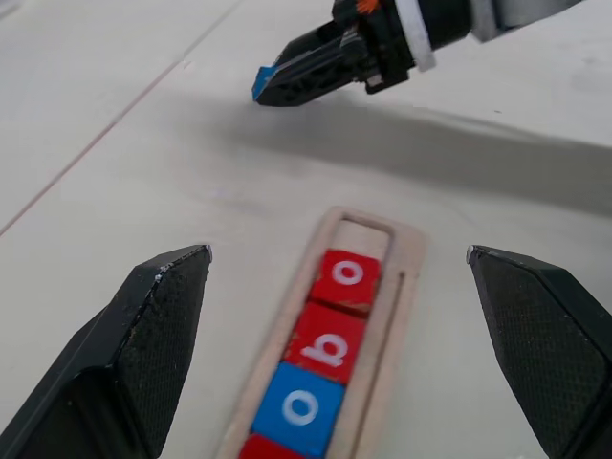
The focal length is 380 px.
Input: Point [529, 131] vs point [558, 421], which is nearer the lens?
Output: point [558, 421]
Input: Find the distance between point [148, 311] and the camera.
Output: 67 millimetres
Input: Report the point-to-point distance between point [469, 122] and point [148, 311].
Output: 277 millimetres
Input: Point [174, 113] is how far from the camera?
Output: 280 millimetres
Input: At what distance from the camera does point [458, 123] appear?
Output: 278 millimetres
